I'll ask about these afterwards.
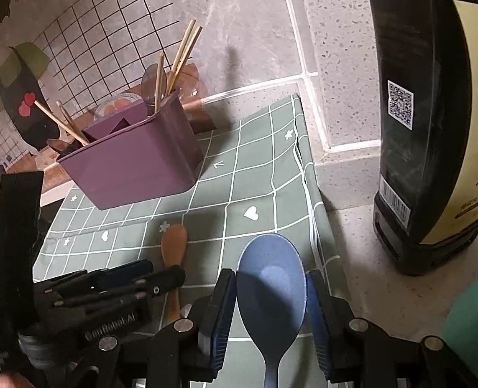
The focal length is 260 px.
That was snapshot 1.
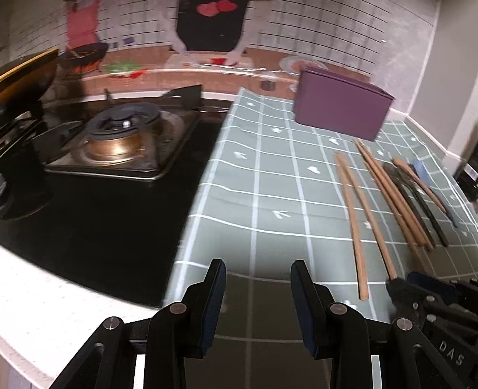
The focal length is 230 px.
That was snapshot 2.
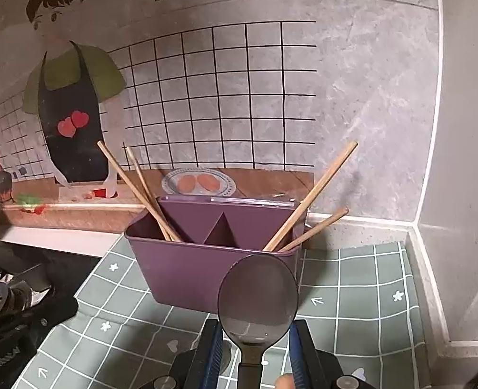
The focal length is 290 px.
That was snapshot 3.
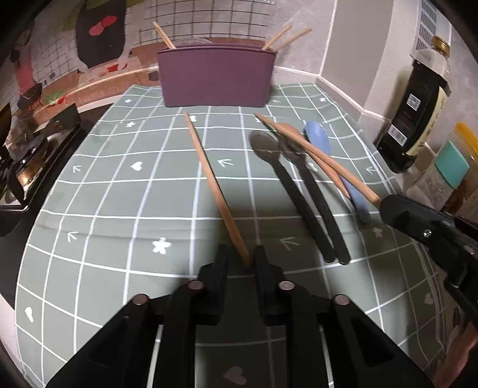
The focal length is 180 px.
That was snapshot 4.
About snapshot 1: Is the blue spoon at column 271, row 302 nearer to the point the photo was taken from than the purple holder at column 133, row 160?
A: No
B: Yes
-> B
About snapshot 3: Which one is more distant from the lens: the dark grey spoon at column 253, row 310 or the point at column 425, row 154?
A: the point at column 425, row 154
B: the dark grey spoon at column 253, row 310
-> A
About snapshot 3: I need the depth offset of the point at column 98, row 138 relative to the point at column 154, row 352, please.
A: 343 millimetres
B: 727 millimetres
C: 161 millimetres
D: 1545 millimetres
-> C
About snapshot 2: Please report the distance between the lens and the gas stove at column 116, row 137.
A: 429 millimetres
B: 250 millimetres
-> B
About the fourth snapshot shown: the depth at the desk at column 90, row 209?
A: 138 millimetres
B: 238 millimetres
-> A
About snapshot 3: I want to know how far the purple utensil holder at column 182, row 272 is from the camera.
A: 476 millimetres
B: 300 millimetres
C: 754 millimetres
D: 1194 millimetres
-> B
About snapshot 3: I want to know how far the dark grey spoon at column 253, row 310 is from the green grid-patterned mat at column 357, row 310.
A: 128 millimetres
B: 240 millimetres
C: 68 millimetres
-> B
